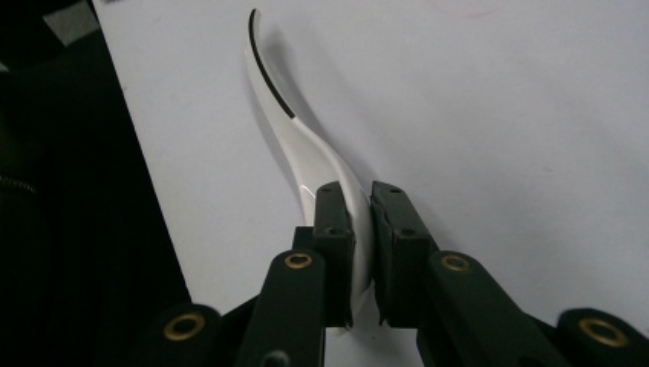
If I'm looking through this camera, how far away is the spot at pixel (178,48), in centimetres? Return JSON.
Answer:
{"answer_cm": 17.3}
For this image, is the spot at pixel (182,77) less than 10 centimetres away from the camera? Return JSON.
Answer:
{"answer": false}
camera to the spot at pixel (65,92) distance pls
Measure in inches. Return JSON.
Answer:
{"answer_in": 9.9}
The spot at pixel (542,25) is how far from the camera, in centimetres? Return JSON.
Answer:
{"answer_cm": 13.5}
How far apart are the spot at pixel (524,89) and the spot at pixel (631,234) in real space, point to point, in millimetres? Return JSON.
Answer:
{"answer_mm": 60}
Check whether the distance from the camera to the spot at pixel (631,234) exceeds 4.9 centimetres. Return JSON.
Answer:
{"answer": true}
